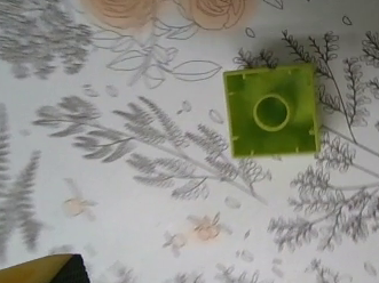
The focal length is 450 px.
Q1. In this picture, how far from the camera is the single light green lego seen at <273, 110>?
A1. Close to 15.6 cm.

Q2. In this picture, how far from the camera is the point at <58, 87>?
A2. Close to 20.7 cm.

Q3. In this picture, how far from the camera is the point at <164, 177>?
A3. Close to 19.7 cm.

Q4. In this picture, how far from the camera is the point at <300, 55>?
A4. Close to 16.8 cm.

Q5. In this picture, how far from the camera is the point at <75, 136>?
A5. Close to 20.9 cm.

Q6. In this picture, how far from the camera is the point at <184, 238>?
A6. Close to 19.9 cm.

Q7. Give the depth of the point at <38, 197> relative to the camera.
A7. I'd say 22.1 cm.

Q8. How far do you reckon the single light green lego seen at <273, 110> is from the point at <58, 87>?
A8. They're about 10.2 cm apart.

